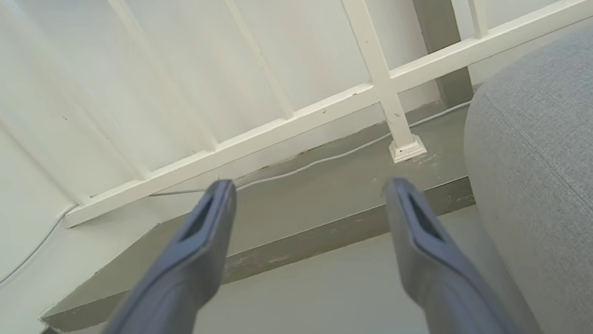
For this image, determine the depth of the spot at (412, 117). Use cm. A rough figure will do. 99
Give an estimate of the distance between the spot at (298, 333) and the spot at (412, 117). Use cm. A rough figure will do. 61
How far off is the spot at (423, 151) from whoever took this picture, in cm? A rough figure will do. 83
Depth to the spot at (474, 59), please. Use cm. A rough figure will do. 73
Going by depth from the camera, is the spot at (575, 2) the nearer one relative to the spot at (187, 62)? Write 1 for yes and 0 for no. 1
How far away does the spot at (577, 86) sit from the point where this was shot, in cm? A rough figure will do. 35
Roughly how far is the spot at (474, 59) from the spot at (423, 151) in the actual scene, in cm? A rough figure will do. 21
